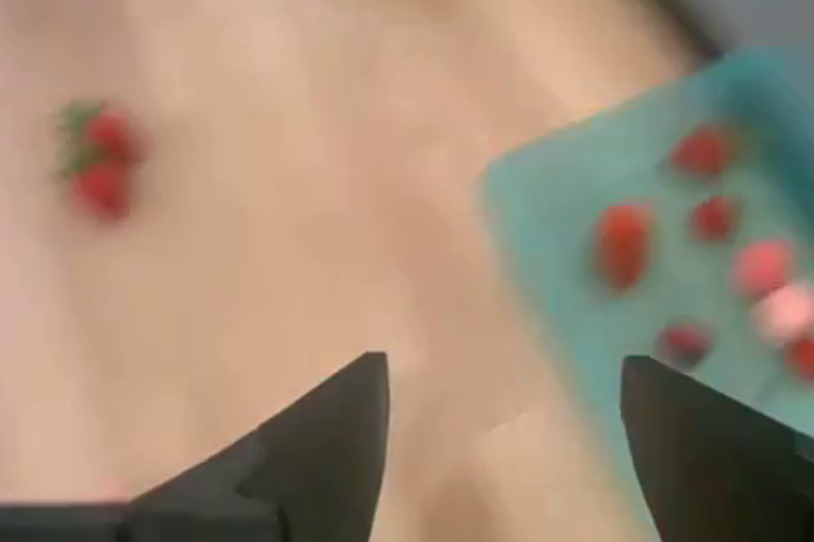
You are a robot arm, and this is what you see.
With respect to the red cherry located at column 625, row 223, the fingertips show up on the left side of the frame.
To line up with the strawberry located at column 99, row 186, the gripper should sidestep left.
